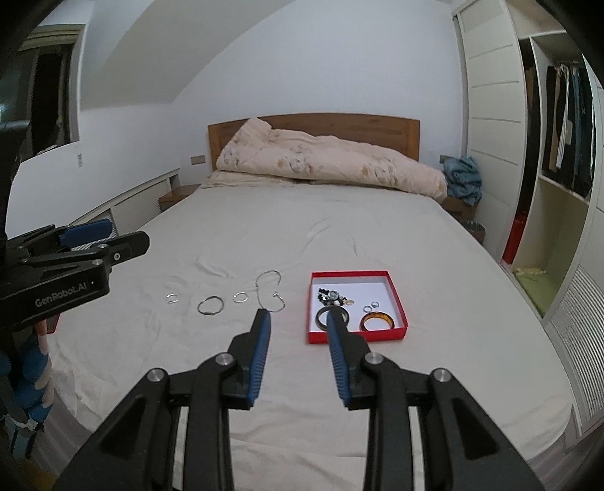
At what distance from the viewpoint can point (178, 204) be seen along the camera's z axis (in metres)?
1.397

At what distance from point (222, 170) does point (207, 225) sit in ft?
2.720

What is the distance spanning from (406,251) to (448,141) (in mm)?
1583

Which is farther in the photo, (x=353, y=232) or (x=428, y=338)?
(x=353, y=232)

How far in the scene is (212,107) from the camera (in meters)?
1.717

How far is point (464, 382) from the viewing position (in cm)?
31.1

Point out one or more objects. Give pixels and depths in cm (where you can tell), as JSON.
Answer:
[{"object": "dark bangle", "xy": [324, 315]}, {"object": "red box", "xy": [396, 303], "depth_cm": 49.7}, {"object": "silver chain", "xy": [257, 287]}, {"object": "bed", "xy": [340, 241], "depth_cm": 82.2}, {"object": "larger thin hoop", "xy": [210, 305]}, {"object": "amber bangle", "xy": [378, 321]}]

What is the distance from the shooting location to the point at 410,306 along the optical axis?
1.698 feet

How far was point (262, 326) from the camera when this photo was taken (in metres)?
0.104

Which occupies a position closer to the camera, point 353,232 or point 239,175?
point 353,232

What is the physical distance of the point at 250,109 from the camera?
5.588ft

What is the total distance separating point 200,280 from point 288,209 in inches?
24.42

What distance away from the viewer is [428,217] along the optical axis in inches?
40.38

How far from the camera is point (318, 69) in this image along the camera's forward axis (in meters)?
1.456

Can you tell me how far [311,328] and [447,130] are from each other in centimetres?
205.0

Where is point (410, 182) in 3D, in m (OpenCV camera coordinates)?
(0.710, -0.459, 1.316)

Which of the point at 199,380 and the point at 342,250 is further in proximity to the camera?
the point at 342,250

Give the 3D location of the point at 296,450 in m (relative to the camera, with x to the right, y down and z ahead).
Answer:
(-0.004, 0.297, 0.258)
